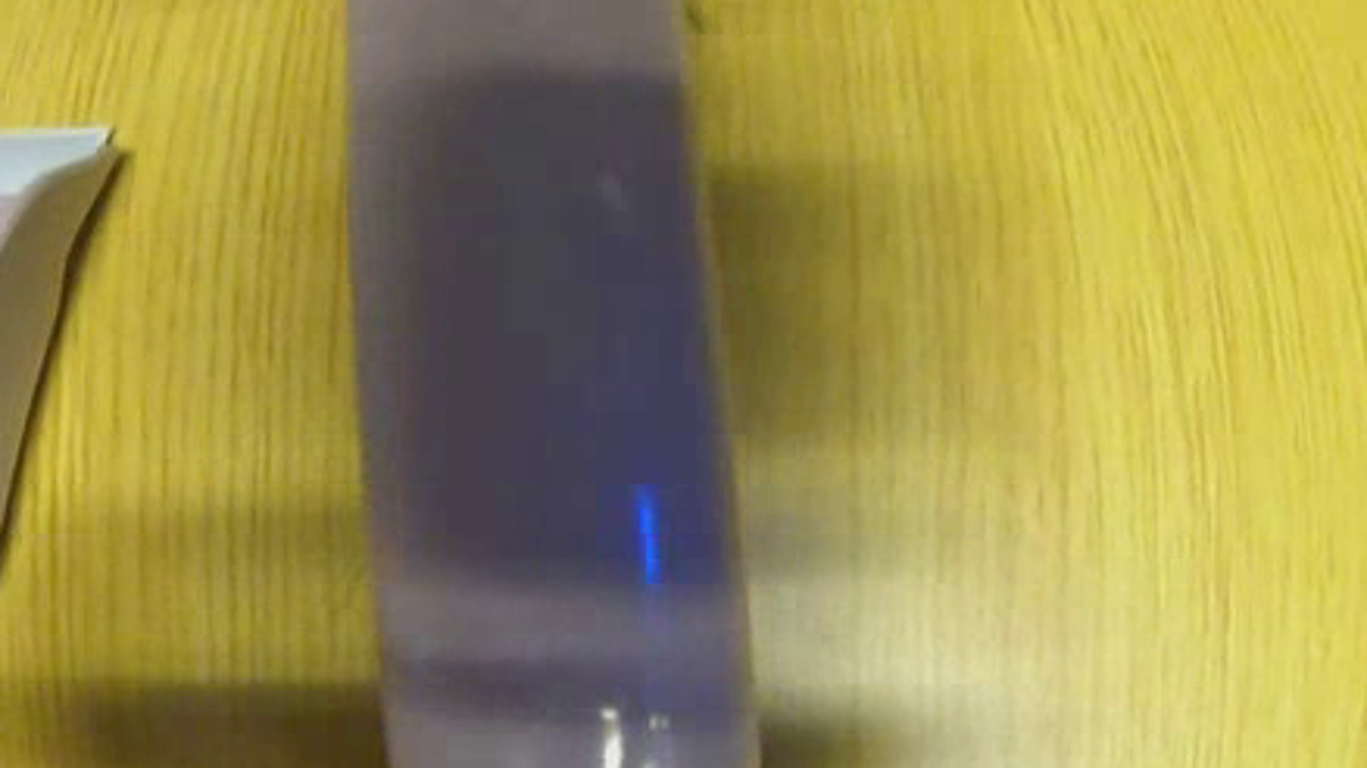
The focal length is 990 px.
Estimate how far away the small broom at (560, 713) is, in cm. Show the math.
Physical span ≈ 3.4 cm
Edge pixels: (384, 731), (750, 694)
Span in the image = √((750 - 384)² + (731 - 694)²) = 368 px
Distance = focal length · physical span / span in the image = 990 · 3.4 / 368 = 9.1 cm
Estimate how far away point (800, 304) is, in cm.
13.2
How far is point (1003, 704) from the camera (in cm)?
13.1
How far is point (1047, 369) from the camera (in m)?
0.130
